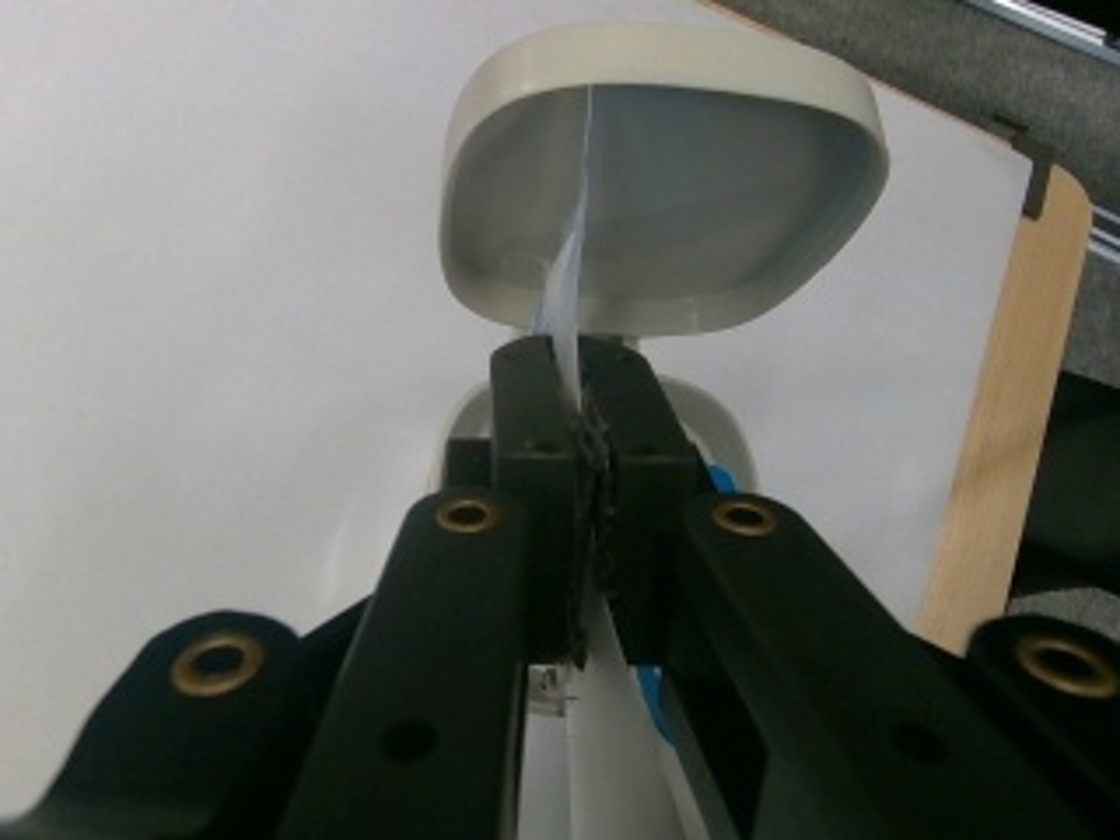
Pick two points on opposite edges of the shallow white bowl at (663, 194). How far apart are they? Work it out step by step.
True size ≈ 7.2 cm
Edges: (442, 169), (879, 193)
Size in the image = √((879 - 442)² + (193 - 169)²) = 438 px
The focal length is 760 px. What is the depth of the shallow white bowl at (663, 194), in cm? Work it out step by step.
Depth = focal length × true size / size in the image = 760 × 7.2 / 438 = 12.5 cm
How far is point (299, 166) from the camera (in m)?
0.298
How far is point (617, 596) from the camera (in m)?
0.091
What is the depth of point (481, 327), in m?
0.287
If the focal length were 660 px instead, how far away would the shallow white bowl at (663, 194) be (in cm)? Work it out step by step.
Depth = focal length × true size / size in the image = 660 × 7.2 / 438 = 10.8 cm
